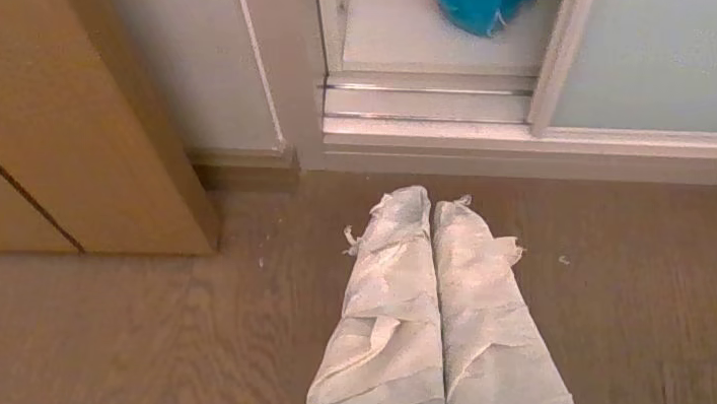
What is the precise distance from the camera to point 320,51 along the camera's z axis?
79.2 cm

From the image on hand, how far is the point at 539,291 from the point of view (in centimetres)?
77.1

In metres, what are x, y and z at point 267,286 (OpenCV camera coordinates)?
(-0.109, 0.101, 0.785)

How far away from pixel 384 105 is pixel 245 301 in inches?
11.47

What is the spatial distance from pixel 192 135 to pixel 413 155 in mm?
267

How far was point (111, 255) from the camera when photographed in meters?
0.808

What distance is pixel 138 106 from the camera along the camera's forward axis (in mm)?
542

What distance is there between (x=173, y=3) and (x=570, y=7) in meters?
0.358

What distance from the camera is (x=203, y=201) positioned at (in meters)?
0.733

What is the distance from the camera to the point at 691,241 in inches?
31.37

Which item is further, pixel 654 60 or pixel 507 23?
pixel 507 23

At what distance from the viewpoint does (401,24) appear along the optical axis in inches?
34.00

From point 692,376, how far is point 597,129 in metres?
0.301

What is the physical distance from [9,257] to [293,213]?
35.5 cm

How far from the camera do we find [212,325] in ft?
2.503

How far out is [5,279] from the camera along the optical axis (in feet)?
2.626

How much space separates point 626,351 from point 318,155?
431 mm

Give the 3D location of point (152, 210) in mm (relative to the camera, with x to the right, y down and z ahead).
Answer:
(-212, 9, 683)

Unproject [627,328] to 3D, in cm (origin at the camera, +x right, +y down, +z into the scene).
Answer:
(30.8, 14.5, 74.7)
